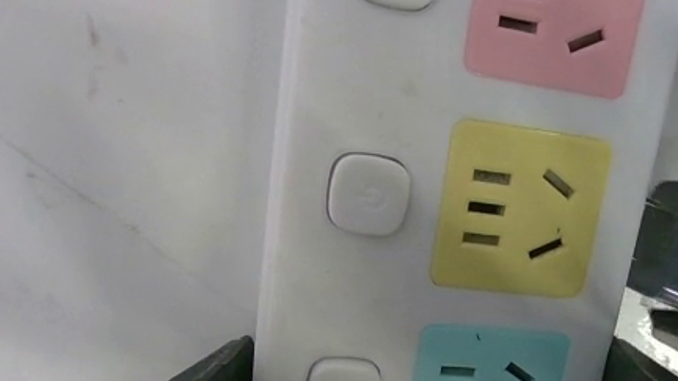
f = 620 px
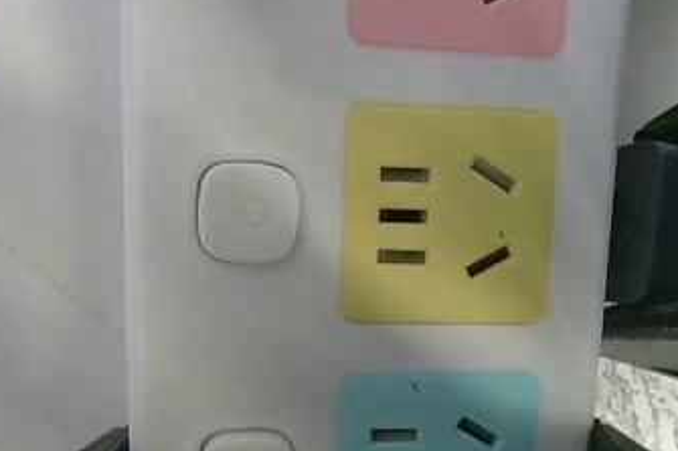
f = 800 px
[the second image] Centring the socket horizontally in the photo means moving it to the left.
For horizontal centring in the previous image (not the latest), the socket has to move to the left.
